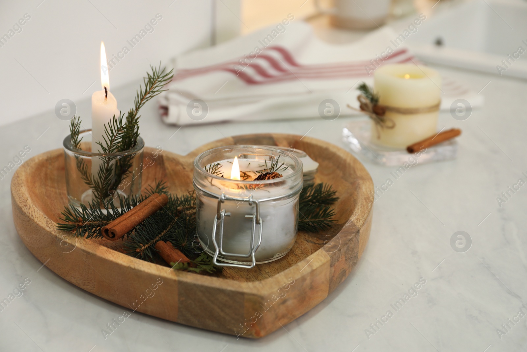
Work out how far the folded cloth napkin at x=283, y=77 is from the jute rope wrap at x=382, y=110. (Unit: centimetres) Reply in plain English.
~19.6cm

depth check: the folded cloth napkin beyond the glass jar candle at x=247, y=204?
yes

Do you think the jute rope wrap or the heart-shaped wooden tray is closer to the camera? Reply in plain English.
The heart-shaped wooden tray is closest.

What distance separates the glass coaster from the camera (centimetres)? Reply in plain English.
Looks like 76.2cm.

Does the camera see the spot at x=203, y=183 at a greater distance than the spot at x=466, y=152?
no

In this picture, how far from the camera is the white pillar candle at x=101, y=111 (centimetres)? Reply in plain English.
58.3cm, roughly.

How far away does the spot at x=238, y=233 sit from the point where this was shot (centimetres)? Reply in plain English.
That's 54.0cm.

